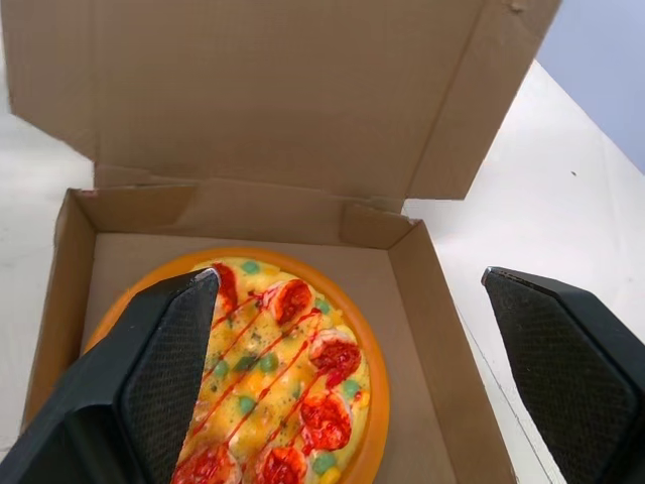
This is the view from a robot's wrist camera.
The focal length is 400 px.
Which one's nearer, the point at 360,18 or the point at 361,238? The point at 360,18
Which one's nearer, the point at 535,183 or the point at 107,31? The point at 107,31
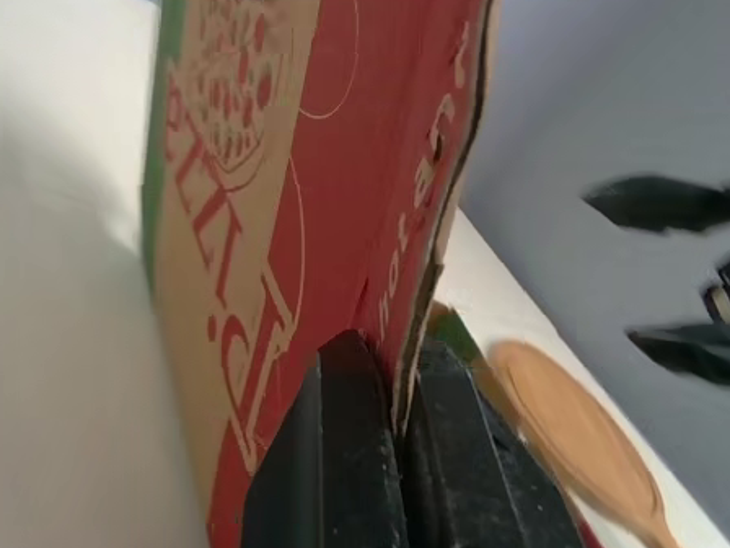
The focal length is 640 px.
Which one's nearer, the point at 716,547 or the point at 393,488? The point at 393,488
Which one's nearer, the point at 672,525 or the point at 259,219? The point at 259,219
